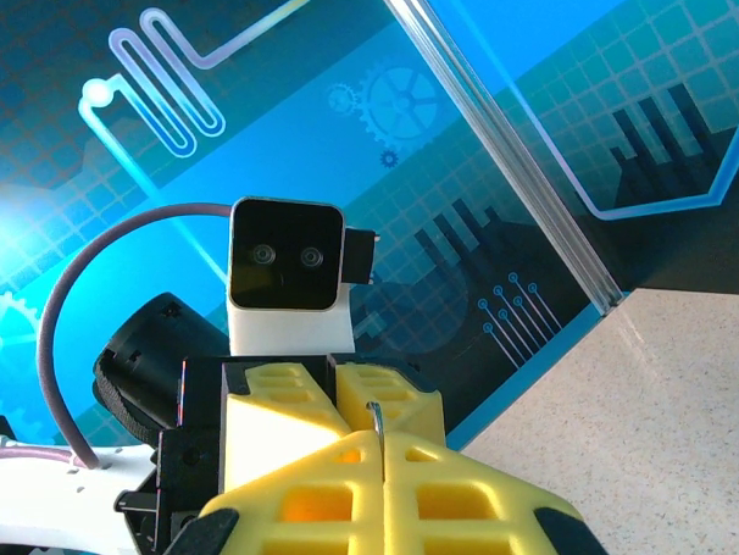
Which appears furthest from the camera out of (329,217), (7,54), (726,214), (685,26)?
(7,54)

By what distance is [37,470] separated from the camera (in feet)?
1.059

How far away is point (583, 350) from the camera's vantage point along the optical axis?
0.746m

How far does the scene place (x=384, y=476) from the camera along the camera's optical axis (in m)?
0.072

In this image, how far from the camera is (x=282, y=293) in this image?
0.597 ft

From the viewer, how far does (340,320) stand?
0.191m

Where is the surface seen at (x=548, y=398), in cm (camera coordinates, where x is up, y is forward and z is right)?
(-18.0, 70.3, 26.6)

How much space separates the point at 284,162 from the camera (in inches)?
29.71

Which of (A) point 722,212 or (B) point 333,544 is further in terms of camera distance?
(A) point 722,212

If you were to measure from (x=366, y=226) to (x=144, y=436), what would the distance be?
567 mm

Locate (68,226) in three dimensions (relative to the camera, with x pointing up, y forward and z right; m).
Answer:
(0.074, 0.691, -0.434)

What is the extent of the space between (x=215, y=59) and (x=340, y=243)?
2.188 ft

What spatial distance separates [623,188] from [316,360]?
2.131 feet

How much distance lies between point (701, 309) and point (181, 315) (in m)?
0.681

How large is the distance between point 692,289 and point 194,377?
2.456ft

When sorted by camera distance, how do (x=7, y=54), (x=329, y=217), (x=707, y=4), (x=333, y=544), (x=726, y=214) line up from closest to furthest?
(x=333, y=544) → (x=329, y=217) → (x=707, y=4) → (x=726, y=214) → (x=7, y=54)

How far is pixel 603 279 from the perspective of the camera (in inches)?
33.19

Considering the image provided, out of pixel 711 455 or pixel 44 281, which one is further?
pixel 44 281

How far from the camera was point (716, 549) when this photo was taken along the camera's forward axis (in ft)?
1.269

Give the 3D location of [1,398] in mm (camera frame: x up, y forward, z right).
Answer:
(-172, 679, -522)

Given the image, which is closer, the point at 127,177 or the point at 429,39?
the point at 127,177

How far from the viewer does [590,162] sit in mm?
700

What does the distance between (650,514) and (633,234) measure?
42.2 cm
